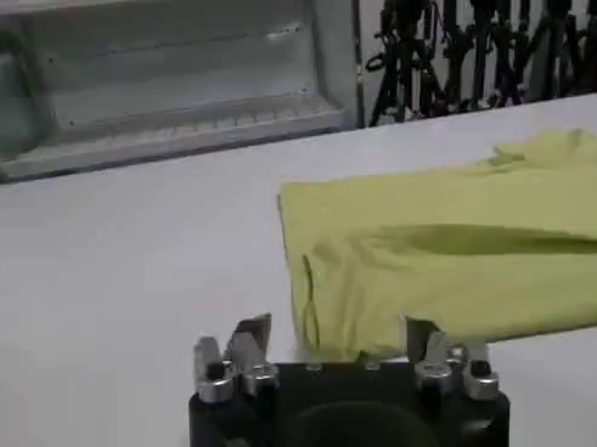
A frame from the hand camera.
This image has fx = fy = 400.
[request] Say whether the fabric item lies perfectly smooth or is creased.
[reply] It is creased, with a raised fold across it.
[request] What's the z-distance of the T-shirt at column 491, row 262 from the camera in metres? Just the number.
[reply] 0.307
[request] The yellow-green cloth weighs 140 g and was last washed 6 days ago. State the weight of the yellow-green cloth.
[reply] 140 g
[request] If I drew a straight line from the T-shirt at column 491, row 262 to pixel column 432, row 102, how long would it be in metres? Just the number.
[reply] 0.953
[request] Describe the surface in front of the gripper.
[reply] It is a plain, flat white tabletop.
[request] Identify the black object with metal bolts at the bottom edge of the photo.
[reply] A robot gripper
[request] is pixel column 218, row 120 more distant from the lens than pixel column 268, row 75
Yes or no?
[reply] no
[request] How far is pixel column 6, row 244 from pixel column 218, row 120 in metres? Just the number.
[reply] 0.823
